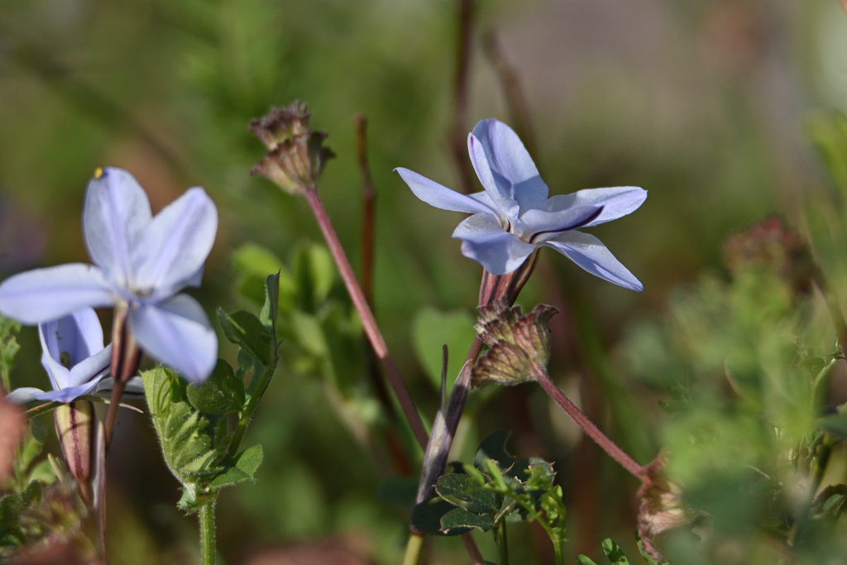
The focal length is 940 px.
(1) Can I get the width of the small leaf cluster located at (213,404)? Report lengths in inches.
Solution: Best guess: 0.6 inches.
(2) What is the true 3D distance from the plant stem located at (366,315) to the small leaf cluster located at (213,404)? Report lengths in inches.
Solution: Approximately 0.9 inches.
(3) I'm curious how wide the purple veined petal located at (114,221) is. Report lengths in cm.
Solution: I'd put it at 0.7 centimeters.
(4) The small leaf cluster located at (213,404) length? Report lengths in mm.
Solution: It's about 27 millimeters long.
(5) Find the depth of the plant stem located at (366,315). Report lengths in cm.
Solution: I'd estimate 11.6 centimeters.
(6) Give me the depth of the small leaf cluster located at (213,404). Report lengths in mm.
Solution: Roughly 103 millimeters from the viewpoint.
